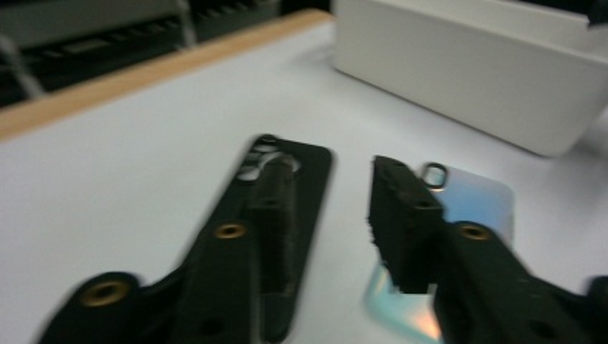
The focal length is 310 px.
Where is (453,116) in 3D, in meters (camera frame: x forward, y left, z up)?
(0.319, -0.154, 0.057)

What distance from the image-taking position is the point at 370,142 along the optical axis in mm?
296

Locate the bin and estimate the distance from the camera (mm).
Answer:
(465,79), 291 mm

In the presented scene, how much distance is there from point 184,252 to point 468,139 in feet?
0.899

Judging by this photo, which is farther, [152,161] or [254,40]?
[254,40]

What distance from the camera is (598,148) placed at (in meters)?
0.302

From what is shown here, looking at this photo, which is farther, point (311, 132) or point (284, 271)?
point (311, 132)

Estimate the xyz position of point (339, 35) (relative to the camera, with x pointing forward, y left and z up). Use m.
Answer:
(0.356, -0.040, 0.158)

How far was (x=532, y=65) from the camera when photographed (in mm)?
248

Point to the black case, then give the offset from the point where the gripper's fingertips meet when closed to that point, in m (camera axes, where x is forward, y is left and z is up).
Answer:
(304, 168), offset (0.139, 0.009, 0.011)

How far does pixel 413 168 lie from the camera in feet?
0.892

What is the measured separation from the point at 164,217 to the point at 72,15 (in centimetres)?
155.8

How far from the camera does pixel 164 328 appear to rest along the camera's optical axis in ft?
0.203

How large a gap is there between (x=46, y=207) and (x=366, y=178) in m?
0.245

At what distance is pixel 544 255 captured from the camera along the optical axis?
21.4 centimetres

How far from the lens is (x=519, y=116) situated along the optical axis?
0.908ft

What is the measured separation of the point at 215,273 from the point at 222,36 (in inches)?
87.97

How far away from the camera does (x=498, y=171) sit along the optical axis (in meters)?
0.274

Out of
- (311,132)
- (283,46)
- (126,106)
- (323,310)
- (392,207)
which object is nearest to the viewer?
(392,207)
